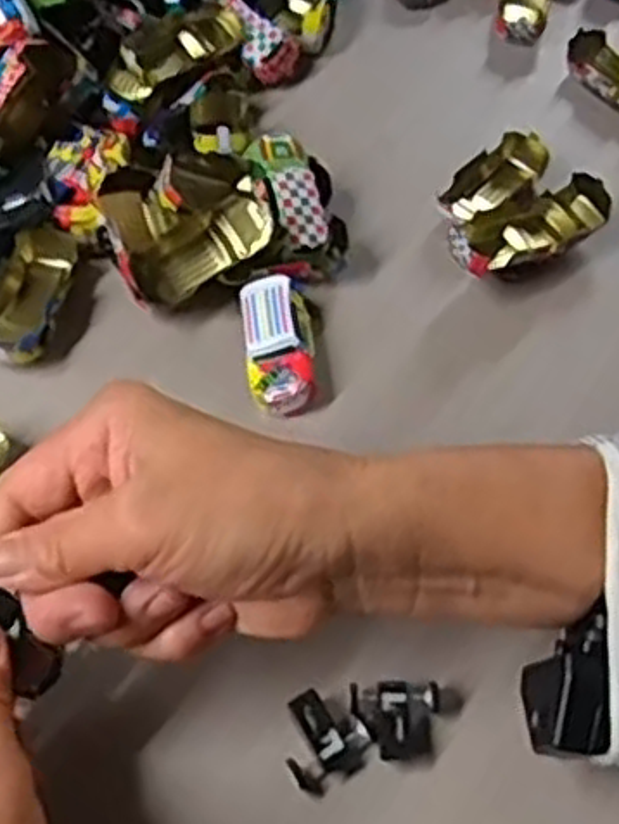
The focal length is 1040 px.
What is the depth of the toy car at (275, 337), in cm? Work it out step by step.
Opposite edges: (272, 275), (287, 418)
Physical size ≈ 6.2 cm
Size in the image = √((287 - 272)² + (418 - 275)²) = 144 px
Distance = focal length × physical size / size in the image = 1040 × 6.2 / 144 = 44.8 cm
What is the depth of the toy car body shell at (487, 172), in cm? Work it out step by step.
Opposite edges: (446, 218), (543, 143)
Physical size ≈ 6.1 cm
Size in the image = √((543 - 446)² + (218 - 143)²) = 123 px
Distance = focal length × physical size / size in the image = 1040 × 6.1 / 123 = 51.6 cm
